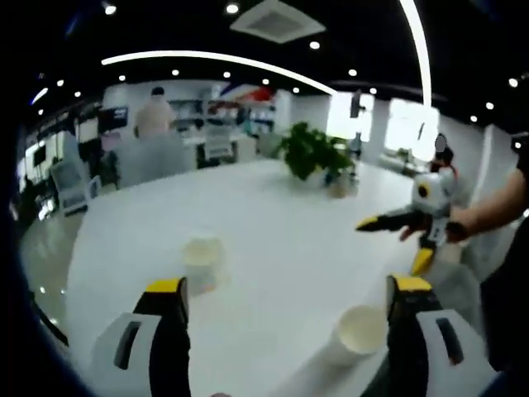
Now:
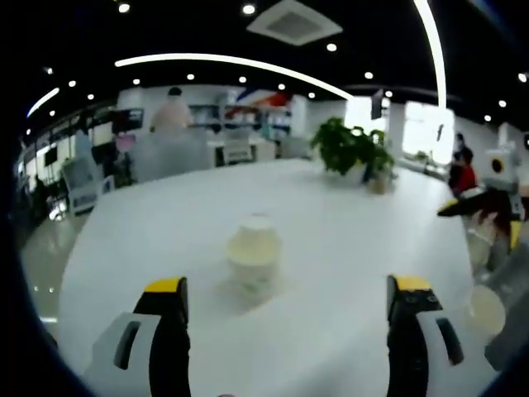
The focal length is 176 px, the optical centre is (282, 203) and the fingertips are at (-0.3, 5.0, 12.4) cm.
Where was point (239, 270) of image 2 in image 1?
[194, 272]
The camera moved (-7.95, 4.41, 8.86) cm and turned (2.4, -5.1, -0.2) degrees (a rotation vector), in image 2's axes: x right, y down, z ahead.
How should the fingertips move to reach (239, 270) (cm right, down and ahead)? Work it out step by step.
Match in image 1: (194, 272)
Lens distortion: too large to triangulate
Depth by eye ≈ 19.2 cm
Right of the camera ≈ -5.0 cm
Down from the camera ≈ 7.9 cm
Offset = (right, down, depth) − fingertips = (-5.0, 7.9, 19.2) − (-0.3, 5.0, 12.4) = (-4.7, 2.9, 6.8) cm
Between the fingers? no
